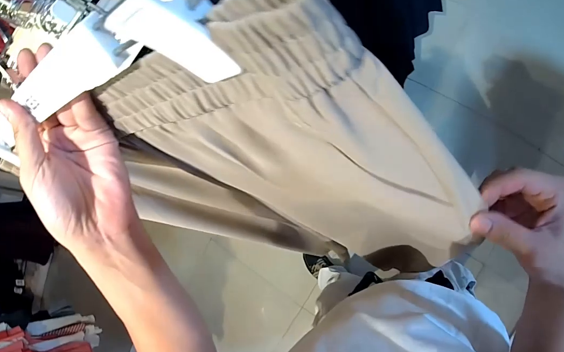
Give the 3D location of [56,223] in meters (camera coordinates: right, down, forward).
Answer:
(-0.153, 0.027, 0.186)

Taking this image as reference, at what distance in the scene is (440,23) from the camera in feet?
4.72

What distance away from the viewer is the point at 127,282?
0.766 feet

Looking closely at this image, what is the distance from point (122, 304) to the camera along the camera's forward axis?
24.7 centimetres

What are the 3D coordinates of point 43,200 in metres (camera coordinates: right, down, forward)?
(-0.159, 0.011, 0.179)

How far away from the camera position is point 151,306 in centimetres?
25.9

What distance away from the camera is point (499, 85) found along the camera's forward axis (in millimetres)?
1310

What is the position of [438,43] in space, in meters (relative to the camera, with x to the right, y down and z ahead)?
(0.758, -0.687, 1.437)

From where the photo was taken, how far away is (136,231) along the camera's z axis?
23.3cm

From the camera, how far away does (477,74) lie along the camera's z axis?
135.5cm

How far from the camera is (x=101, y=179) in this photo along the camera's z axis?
0.684 feet

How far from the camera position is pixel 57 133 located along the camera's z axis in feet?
0.68
